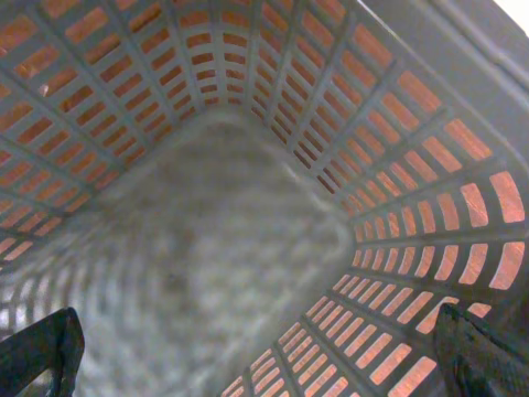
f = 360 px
Operator: To center the grey plastic lattice basket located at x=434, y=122 on the gripper's axis, what sideways and vertical motion is required?
Robot: Right by 9.3 centimetres / up by 2.5 centimetres
Operator: Please estimate how far the grey plastic lattice basket lies ahead of the gripper tips along its pointing axis.
Robot: 11.8 centimetres
